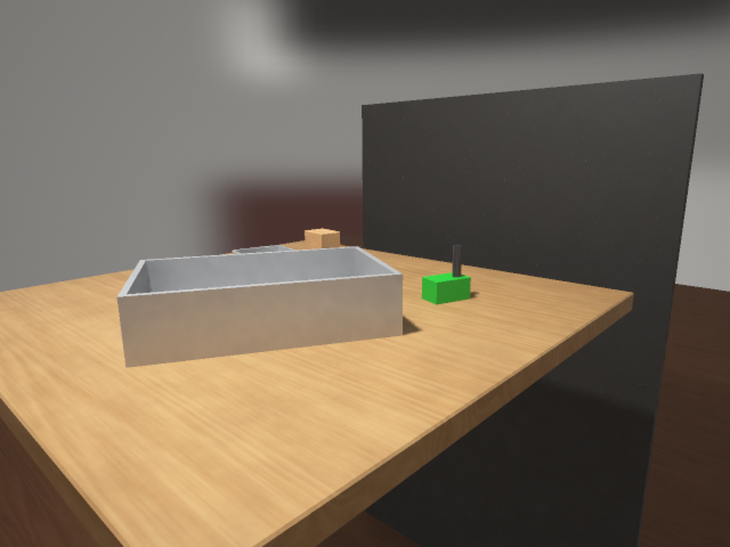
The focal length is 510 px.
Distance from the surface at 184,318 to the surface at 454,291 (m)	0.38m
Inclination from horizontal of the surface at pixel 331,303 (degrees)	90°
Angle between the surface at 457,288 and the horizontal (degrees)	90°
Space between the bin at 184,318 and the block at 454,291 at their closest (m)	0.08m
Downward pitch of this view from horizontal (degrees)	13°
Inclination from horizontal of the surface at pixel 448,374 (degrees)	0°
